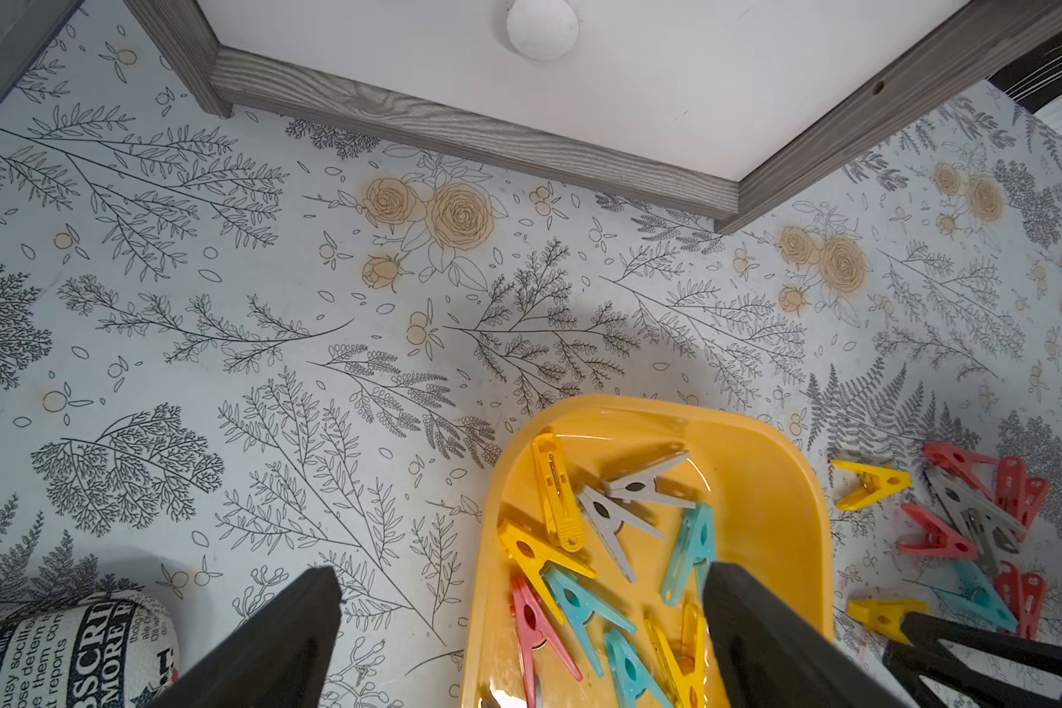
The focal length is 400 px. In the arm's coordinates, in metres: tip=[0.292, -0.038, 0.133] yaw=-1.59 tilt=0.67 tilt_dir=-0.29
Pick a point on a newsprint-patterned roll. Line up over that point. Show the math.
Newsprint-patterned roll: at (52, 655)
Spot straight below the gripper: (467, 497)
Gap right in the image ≈ -0.154 m
Gap up in the image ≈ -0.043 m
Image right, in the arm's axes = (cos(yaw), sin(yaw)) = (cos(-1.59), sin(-1.59)) = (-0.019, -1.000)
Image up, in the arm's axes = (-sin(yaw), cos(yaw)) = (1.000, -0.019)
Move = gap right × image right + gap up × image up = -0.154 × (-0.019, -1.000) + (-0.043) × (1.000, -0.019) = (-0.040, 0.155) m
Target = tip + move = (0.292, -0.038) + (-0.040, 0.155) = (0.252, 0.117) m
Length of the move = √((-0.040)² + 0.155²) = 0.160 m
Lined up to begin with (within 0.02 m)? 0.160 ≥ 0.02, so no
